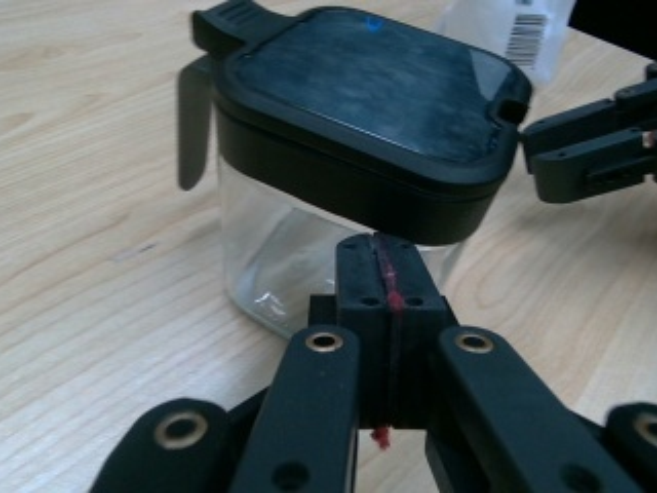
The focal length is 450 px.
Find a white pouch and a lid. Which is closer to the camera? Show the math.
White pouch: pixel (518, 27), depth ≈ 29.4 cm
Lid: pixel (393, 105), depth ≈ 11.4 cm
Comparison: 11.4 < 29.4
Closer to the camera: lid
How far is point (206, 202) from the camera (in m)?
0.200
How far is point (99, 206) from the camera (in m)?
0.189
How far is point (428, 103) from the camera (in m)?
0.117
